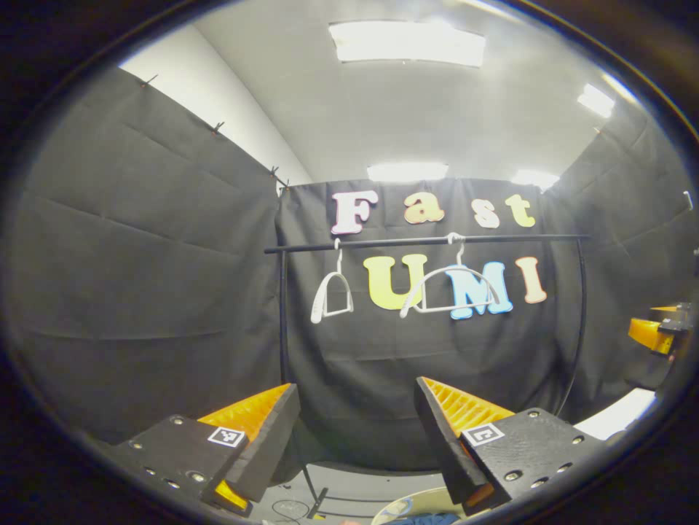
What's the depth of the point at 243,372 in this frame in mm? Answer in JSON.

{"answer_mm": 903}

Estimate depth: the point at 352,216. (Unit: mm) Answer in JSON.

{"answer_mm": 1412}

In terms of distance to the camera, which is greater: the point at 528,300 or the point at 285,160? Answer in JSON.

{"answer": "point at 285,160"}

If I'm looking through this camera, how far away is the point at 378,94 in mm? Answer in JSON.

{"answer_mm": 1717}

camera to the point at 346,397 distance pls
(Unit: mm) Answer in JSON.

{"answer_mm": 978}

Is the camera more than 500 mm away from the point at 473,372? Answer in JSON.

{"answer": true}

